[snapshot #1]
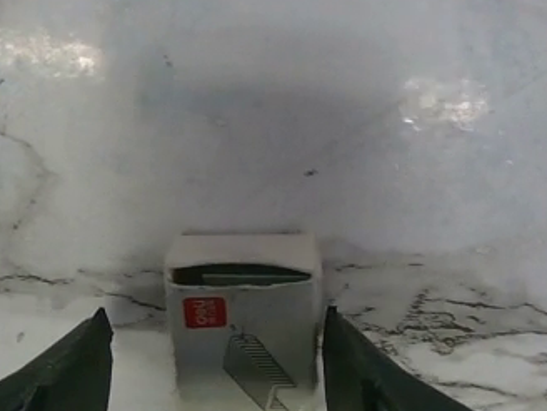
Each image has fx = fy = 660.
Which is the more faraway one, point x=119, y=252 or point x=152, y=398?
point x=152, y=398
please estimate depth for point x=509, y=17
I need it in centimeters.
11.9
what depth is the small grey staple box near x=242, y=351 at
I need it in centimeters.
13.7
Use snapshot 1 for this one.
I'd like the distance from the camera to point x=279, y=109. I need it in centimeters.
12.7
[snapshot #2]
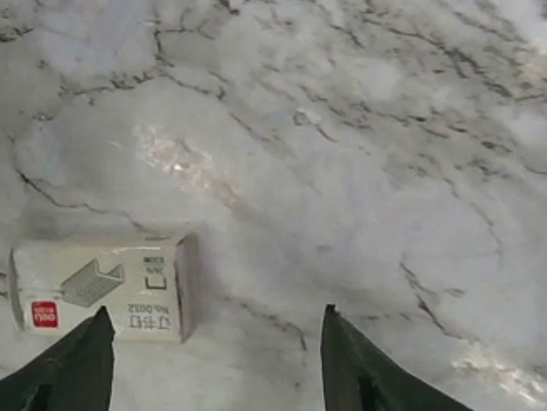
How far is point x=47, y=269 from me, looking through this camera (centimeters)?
19.9
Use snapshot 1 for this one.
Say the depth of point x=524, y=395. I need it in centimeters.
16.4
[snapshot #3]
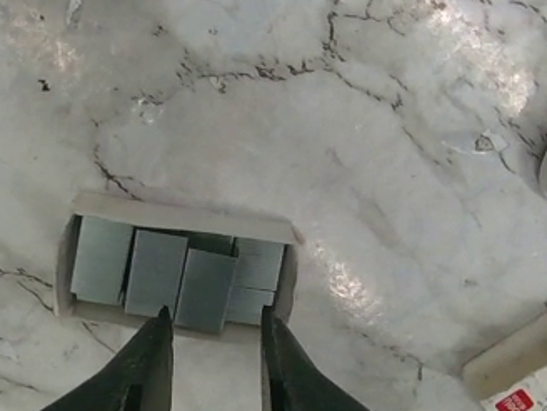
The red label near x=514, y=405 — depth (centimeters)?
17.4
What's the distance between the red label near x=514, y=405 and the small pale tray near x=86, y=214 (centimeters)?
12.2
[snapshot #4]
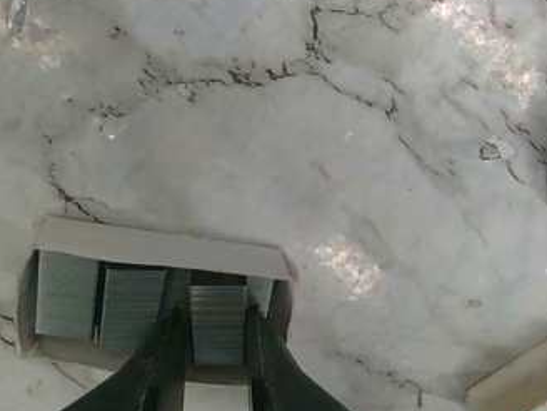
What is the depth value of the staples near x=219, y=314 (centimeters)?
14.8
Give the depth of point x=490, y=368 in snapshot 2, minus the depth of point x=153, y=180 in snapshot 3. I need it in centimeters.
3.1
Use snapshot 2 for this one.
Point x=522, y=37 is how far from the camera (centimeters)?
17.4
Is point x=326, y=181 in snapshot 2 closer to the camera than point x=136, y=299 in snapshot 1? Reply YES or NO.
NO
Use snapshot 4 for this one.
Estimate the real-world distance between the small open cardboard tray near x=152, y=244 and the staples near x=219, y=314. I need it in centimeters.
2.2
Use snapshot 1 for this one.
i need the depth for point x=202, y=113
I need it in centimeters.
12.8
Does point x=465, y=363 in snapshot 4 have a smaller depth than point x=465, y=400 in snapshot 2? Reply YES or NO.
YES
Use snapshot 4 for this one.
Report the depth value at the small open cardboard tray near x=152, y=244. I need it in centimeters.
14.2
